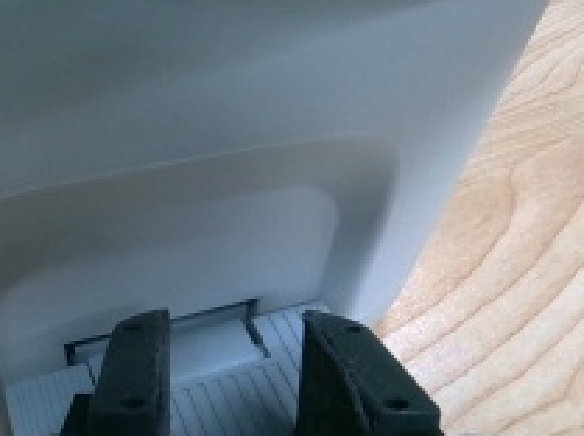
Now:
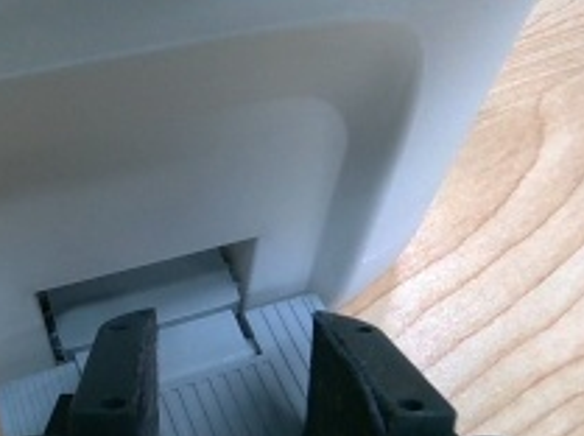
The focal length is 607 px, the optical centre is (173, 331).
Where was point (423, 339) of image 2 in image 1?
hidden
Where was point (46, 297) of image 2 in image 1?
[73, 348]
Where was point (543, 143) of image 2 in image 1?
[517, 208]
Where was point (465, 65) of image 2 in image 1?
[434, 162]
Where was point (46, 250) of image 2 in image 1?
[79, 306]
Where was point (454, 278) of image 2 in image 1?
[434, 331]
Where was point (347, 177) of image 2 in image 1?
[338, 247]
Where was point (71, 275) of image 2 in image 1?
[98, 326]
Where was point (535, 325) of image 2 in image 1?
[506, 376]
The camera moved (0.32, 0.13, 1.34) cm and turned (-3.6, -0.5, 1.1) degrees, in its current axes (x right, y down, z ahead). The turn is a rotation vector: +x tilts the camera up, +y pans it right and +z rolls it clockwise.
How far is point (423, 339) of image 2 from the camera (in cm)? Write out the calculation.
Same point in image 1: hidden, so can't triangulate
Estimated depth ≈ 13.4 cm
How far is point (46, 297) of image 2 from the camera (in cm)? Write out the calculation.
Same point in image 1: (73, 348)
Lens distortion: small
Without the rotation = (73, 348) rotated by (3.6, 0.5, -1.1) degrees = (78, 312)
Parallax in x = 78 − 46 = 32 px
Pixels from centre = 78 − 173 = -95 px
Depth = (focal length × move right − pixels from centre × move ahead) ÷ parallax = (607 × 0.32 − (-95) × 1.34) ÷ 32 = (194.24 − (-127.3)) ÷ 32 = 321.54 ÷ 32 = 10.0 cm
